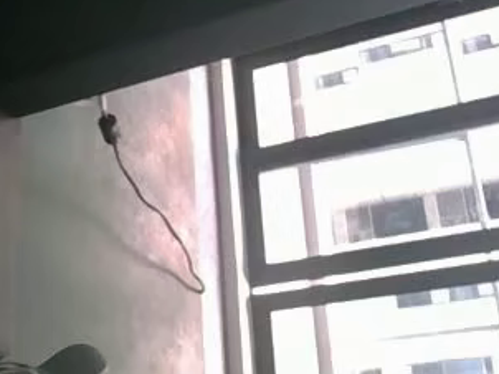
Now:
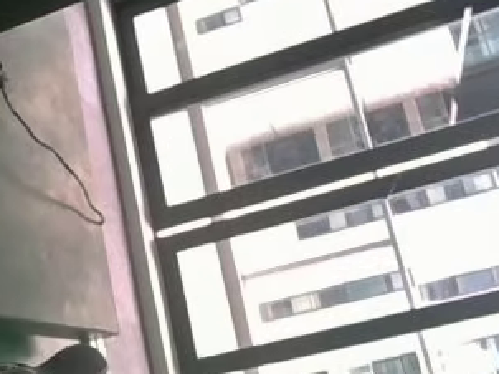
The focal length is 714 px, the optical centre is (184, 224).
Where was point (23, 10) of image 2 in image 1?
[147, 65]
